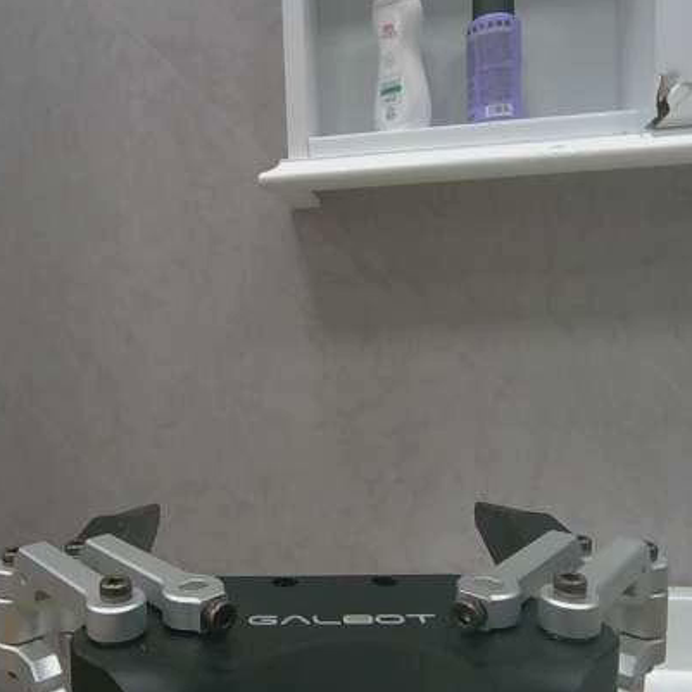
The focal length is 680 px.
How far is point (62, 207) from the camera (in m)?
0.722
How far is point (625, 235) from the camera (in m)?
0.608
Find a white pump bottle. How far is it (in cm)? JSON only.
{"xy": [399, 42], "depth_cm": 55.8}
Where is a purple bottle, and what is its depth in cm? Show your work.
Position in the image: (490, 54)
Edges: (466, 50), (520, 50)
Size in the image = 520 - 466 = 54 px
True size ≈ 4.3 cm
Depth = focal length × true size / size in the image = 680 × 4.3 / 54 = 54.1 cm
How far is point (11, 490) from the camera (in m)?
0.759
